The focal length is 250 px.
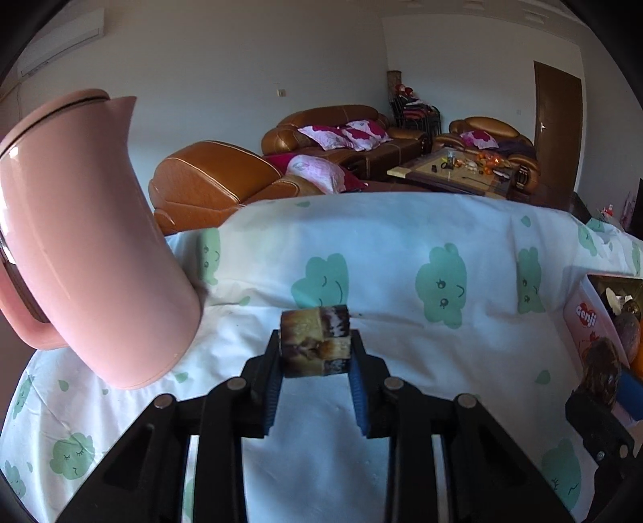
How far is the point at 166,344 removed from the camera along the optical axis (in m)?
0.162

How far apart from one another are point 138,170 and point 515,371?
2211 millimetres

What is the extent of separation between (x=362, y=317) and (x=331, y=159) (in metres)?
1.833

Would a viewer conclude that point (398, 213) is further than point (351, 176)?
No

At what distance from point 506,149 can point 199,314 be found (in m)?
3.667

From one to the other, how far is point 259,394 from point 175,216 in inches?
59.73

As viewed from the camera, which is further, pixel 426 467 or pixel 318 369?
pixel 318 369

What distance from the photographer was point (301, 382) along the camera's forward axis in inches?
5.70

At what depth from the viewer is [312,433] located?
0.389 feet

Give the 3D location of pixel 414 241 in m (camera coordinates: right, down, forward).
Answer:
(0.076, -0.026, 0.176)

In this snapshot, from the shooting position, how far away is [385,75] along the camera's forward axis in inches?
120.89

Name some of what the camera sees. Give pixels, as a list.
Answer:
- pink kettle (80, 241)

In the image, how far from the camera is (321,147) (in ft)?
6.562

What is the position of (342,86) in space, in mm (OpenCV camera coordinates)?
(382, -2551, 2587)

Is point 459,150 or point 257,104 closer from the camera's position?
point 257,104

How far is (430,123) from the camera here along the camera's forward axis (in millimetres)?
2964

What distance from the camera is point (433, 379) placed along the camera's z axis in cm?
13.5

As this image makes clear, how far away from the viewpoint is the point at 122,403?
0.134 m
